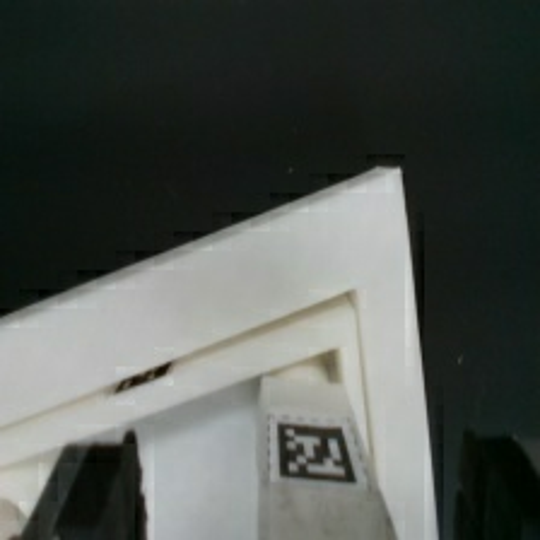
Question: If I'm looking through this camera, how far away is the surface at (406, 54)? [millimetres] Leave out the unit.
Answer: 160

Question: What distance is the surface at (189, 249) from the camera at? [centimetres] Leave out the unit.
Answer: 14.2

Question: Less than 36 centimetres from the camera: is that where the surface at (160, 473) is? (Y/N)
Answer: Y.

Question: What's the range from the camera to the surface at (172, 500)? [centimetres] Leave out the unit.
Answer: 17.1

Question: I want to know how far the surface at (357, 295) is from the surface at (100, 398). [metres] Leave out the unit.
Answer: 0.098

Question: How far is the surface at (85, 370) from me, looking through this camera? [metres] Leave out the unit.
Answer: 0.139

